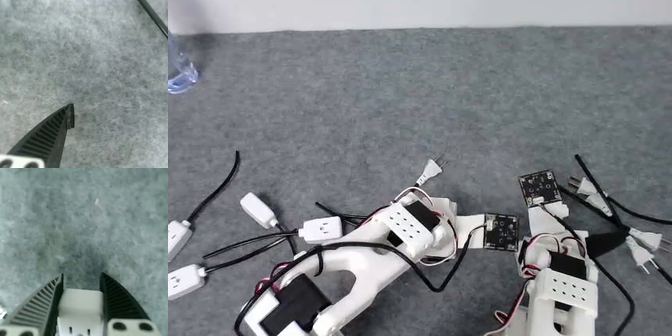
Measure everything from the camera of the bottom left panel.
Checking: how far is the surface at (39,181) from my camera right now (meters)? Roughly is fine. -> 0.12 m
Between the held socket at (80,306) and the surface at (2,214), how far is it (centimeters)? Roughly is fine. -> 10 cm
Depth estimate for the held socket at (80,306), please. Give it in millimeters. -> 97 mm
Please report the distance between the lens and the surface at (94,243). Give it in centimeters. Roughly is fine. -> 12 cm
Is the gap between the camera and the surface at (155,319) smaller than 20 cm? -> Yes
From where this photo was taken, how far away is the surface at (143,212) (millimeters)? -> 111 mm
